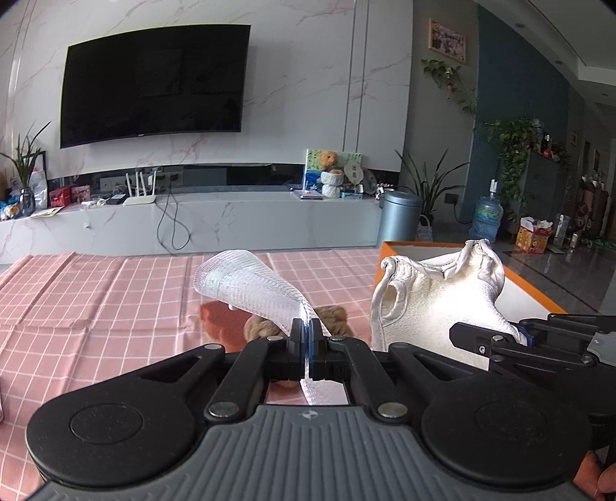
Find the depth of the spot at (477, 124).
Roughly 2.01 meters from the viewpoint.
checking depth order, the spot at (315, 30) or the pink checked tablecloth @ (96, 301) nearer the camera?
The pink checked tablecloth @ (96, 301), it seems.
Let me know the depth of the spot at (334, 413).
Somewhere near 0.06 meters.
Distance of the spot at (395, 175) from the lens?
The spot at (395, 175) sits about 2.01 meters away.
